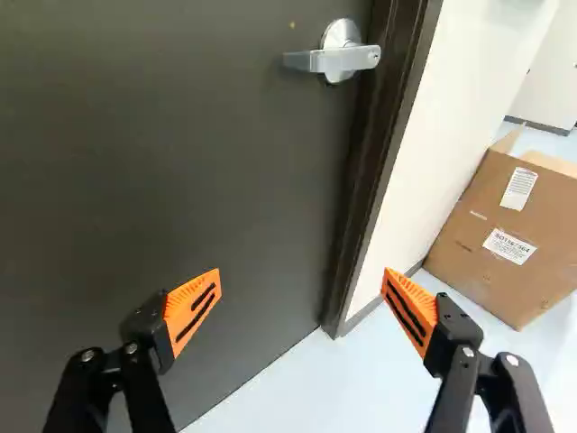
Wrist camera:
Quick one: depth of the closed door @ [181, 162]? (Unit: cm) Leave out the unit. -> 30.7
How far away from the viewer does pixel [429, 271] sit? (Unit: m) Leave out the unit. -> 1.233
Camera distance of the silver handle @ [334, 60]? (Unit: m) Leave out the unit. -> 0.277
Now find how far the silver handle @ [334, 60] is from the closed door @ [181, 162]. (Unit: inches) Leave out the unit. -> 9.8
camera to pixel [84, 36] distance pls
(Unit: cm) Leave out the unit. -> 19.5
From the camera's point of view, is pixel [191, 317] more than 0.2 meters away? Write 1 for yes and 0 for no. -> 0
